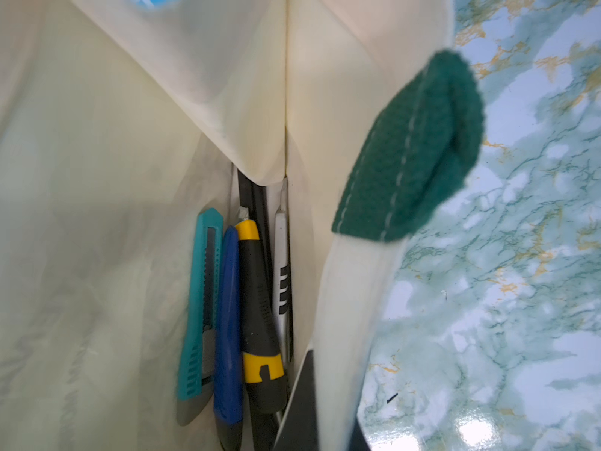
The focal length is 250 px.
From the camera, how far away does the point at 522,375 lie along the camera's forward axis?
0.205m

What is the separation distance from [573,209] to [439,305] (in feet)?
0.451

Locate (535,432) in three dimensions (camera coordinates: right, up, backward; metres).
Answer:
(0.193, -0.159, -0.200)

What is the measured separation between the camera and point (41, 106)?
0.077 meters

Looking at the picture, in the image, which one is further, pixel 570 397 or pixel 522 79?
pixel 522 79

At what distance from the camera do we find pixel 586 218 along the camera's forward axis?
20.3 centimetres

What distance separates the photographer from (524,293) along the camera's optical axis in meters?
0.209

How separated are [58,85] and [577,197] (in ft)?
1.108

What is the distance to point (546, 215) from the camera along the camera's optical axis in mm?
209

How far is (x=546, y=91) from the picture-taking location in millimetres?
217

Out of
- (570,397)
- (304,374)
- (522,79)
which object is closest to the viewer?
(304,374)

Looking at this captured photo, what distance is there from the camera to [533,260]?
20.9 cm

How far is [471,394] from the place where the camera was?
8.33 inches

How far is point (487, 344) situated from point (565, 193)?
140mm

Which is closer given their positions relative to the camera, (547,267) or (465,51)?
(547,267)

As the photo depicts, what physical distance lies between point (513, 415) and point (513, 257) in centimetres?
12.3

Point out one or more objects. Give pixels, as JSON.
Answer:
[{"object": "yellow-black knife", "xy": [257, 312]}, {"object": "teal knife", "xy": [197, 312]}, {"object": "blue art knife", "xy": [228, 332]}, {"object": "dark green handle", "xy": [413, 156]}]

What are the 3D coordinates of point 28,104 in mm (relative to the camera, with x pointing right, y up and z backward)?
(-78, 33, -76)
